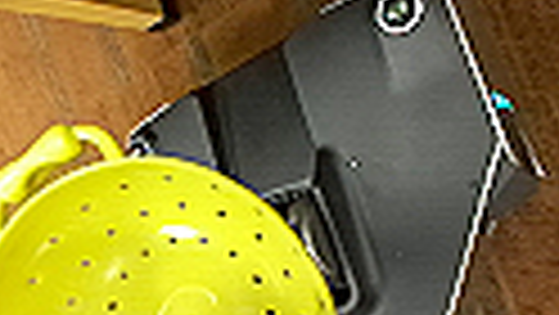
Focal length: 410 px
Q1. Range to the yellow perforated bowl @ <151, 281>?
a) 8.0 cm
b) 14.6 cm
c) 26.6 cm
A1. b) 14.6 cm

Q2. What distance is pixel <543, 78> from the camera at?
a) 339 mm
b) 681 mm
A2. b) 681 mm

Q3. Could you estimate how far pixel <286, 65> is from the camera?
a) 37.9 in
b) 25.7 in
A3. b) 25.7 in

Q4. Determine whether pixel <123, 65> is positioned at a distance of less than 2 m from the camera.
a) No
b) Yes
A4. b) Yes

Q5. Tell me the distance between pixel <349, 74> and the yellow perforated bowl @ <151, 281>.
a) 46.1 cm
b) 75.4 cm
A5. a) 46.1 cm

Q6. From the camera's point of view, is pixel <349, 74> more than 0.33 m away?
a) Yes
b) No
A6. a) Yes

